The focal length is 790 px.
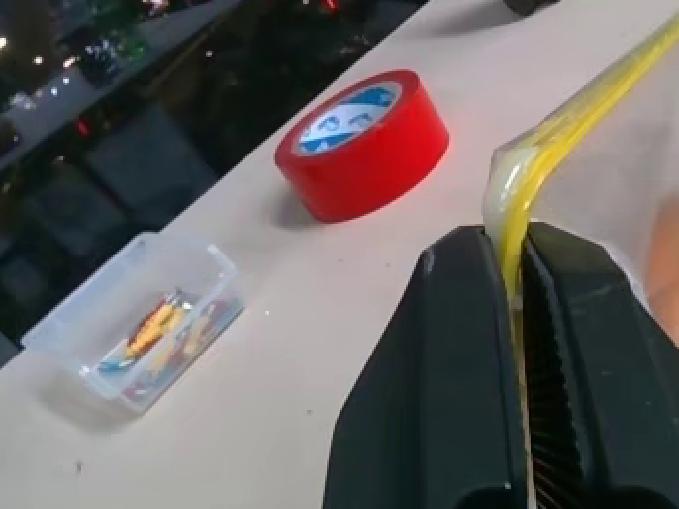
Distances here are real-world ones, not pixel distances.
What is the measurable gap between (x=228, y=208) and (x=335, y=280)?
19.2 centimetres

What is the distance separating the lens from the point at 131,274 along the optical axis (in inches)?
23.24

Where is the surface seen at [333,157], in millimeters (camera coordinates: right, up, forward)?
(-3, 60, 485)

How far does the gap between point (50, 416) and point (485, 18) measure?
43.9cm

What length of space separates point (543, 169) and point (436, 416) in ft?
0.143

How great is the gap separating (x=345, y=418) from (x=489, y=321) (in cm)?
1.6

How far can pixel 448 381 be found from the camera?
67 millimetres

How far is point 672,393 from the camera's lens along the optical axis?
65 millimetres

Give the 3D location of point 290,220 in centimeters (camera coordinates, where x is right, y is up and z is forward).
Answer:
(-3.2, 2.3, 53.7)

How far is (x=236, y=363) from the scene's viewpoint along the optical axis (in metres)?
0.435

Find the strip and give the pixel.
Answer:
(586, 111)

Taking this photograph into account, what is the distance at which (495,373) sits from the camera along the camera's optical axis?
0.067m

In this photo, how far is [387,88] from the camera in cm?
51.4

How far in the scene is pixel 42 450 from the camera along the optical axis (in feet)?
1.571

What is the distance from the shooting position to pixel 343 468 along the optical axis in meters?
0.066
